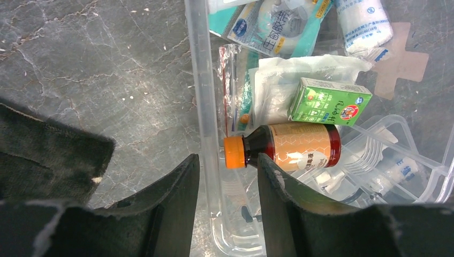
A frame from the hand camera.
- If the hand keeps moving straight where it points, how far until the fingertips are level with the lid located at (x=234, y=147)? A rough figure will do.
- 3 cm
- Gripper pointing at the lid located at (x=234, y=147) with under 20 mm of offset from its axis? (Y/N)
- N
